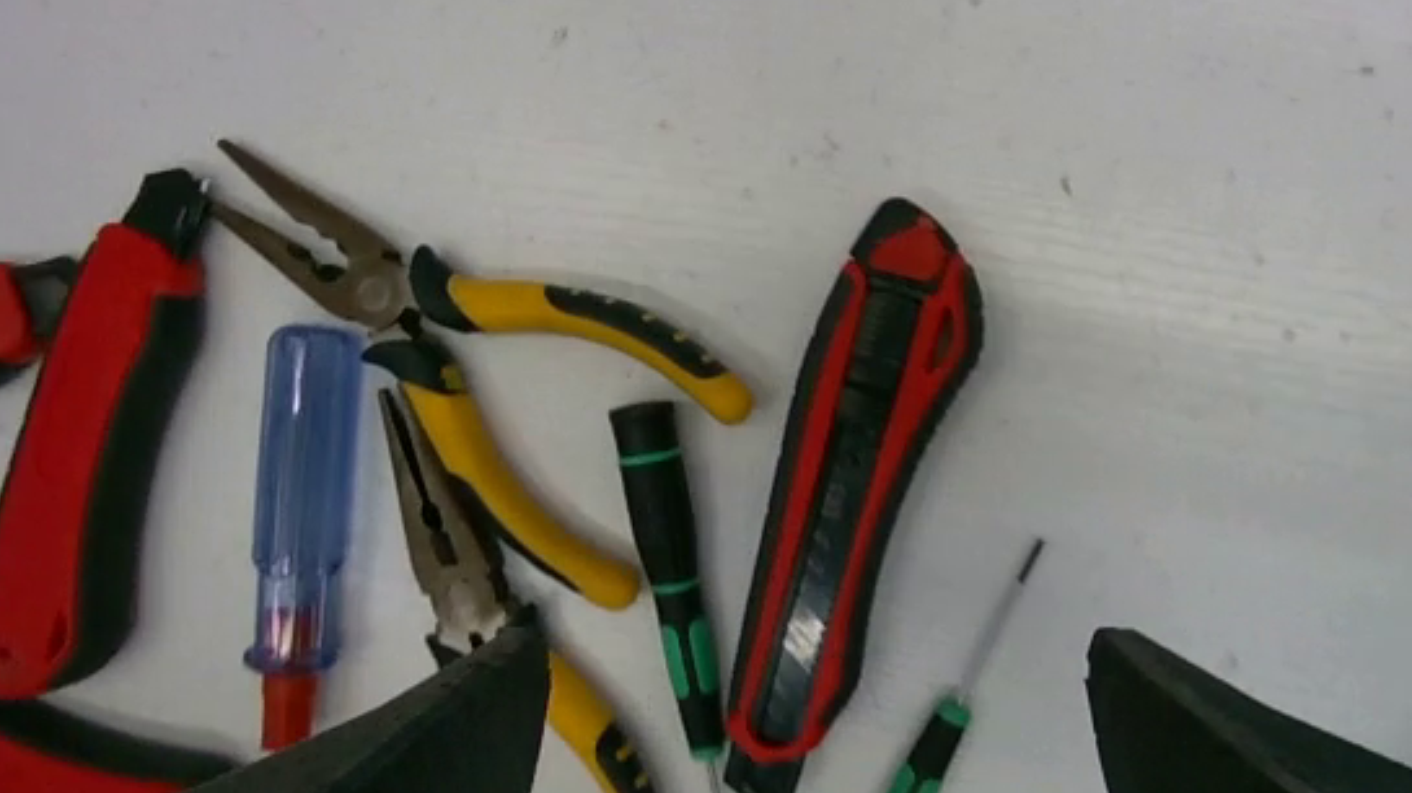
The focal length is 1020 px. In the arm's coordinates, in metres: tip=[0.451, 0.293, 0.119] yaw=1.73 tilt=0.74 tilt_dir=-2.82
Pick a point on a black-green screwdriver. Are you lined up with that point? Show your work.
Black-green screwdriver: at (643, 428)
Going straight down, the gripper lands at: (877, 544)
Offset right in the picture ≈ -0.058 m
Offset up in the picture ≈ 0.029 m
Picture right, in the arm's axes = (cos(yaw), sin(yaw)) = (cos(1.73), sin(1.73)) = (-0.159, 0.987)
Picture up, in the arm's axes = (-sin(yaw), cos(yaw)) = (-0.987, -0.159)
Move = offset right × picture right + offset up × picture up = -0.058 × (-0.159, 0.987) + 0.029 × (-0.987, -0.159) = (-0.019, -0.062) m
New position = tip + move = (0.451, 0.293) + (-0.019, -0.062) = (0.432, 0.231) m
Distance to move = √((-0.019)² + (-0.062)²) = 0.065 m
Lined up (within 0.02 m)? 0.065 ≥ 0.02, so no
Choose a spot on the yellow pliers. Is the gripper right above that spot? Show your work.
Yellow pliers: at (384, 291)
Going straight down, the gripper lands at: (877, 544)
Offset right in the picture ≈ -0.127 m
Offset up in the picture ≈ 0.064 m
Picture right, in the arm's axes = (cos(yaw), sin(yaw)) = (cos(1.73), sin(1.73)) = (-0.159, 0.987)
Picture up, in the arm's axes = (-sin(yaw), cos(yaw)) = (-0.987, -0.159)
Move = offset right × picture right + offset up × picture up = -0.127 × (-0.159, 0.987) + 0.064 × (-0.987, -0.159) = (-0.043, -0.136) m
New position = tip + move = (0.451, 0.293) + (-0.043, -0.136) = (0.408, 0.157) m
Distance to move = √((-0.043)² + (-0.136)²) = 0.143 m
Lined up (within 0.02 m)? 0.143 ≥ 0.02, so no
